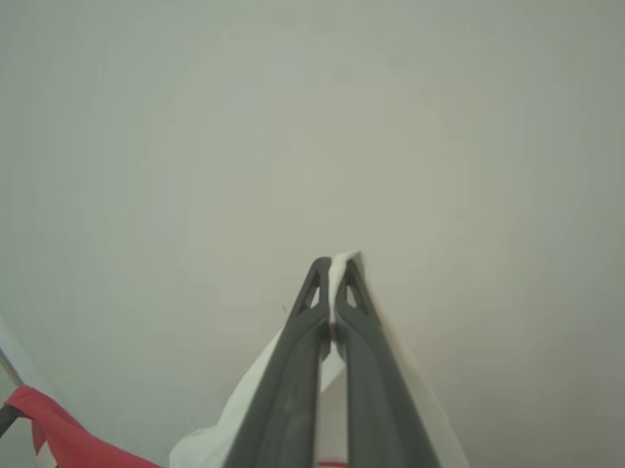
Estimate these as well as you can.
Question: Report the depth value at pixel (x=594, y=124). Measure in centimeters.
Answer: 20 cm

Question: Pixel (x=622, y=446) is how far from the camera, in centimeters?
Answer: 22 cm

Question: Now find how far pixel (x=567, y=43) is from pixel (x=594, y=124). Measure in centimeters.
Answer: 9 cm

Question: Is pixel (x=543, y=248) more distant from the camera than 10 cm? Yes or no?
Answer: Yes

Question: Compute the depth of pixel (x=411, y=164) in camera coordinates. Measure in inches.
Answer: 10 in

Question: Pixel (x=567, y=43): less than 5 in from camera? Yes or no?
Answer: No

